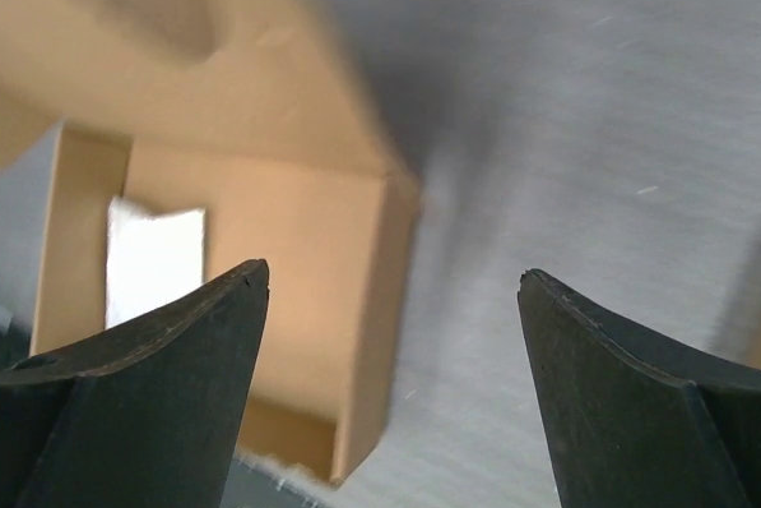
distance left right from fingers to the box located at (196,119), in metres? Left by 0.123 meters.
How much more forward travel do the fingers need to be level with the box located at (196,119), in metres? 0.158 meters.
